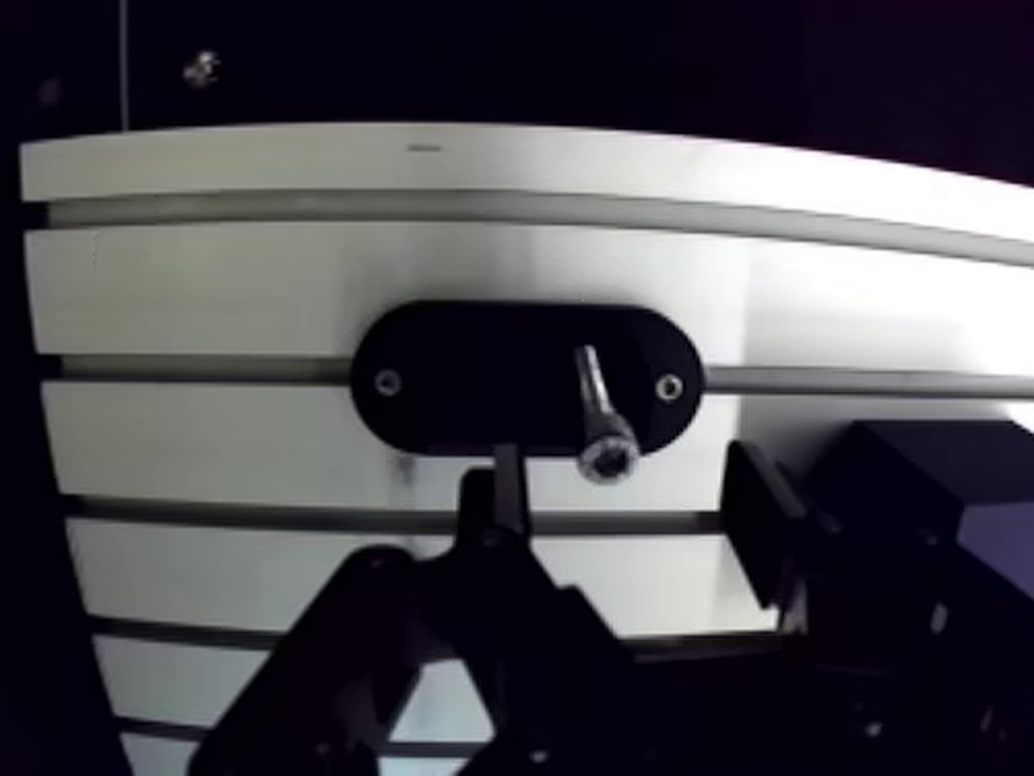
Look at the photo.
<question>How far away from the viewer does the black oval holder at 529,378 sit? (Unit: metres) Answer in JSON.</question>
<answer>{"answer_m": 0.227}</answer>
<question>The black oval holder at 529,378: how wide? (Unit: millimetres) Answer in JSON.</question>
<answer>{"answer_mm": 43}</answer>
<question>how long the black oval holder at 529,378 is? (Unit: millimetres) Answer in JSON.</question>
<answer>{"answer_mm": 104}</answer>
